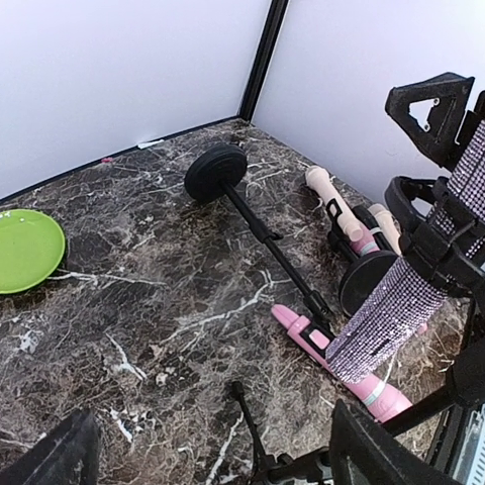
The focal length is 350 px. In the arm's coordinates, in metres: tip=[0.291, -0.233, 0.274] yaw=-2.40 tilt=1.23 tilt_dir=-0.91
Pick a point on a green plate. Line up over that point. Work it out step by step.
Green plate: at (14, 250)
Going straight down, the gripper lands: below the picture
Error right in the picture ≈ -0.219 m
Error up in the picture ≈ 0.271 m
Picture right, in the arm's axes = (cos(yaw), sin(yaw)) = (cos(-2.40), sin(-2.40)) = (-0.737, -0.675)
Picture up, in the arm's axes = (-sin(yaw), cos(yaw)) = (0.675, -0.737)
Move = error right * picture right + error up * picture up = -0.219 * (-0.737, -0.675) + 0.271 * (0.675, -0.737) = (0.344, -0.052) m
New position = tip + move = (0.291, -0.233) + (0.344, -0.052) = (0.635, -0.285) m
Length of the move = sqrt(0.344^2 + (-0.052)^2) = 0.348 m
Already lined up (within 0.02 m)? 0.348 >= 0.02, so no
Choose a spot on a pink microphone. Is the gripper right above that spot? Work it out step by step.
Pink microphone: at (384, 401)
Going straight down, the gripper lands: below the picture
Error right in the picture ≈ 0.259 m
Error up in the picture ≈ 0.091 m
Picture right, in the arm's axes = (cos(yaw), sin(yaw)) = (cos(-2.40), sin(-2.40)) = (-0.737, -0.675)
Picture up, in the arm's axes = (-sin(yaw), cos(yaw)) = (0.675, -0.737)
Move = error right * picture right + error up * picture up = 0.259 * (-0.737, -0.675) + 0.091 * (0.675, -0.737) = (-0.129, -0.242) m
New position = tip + move = (0.291, -0.233) + (-0.129, -0.242) = (0.162, -0.475) m
Length of the move = sqrt((-0.129)^2 + (-0.242)^2) = 0.274 m
Lined up (within 0.02 m)? 0.274 >= 0.02, so no
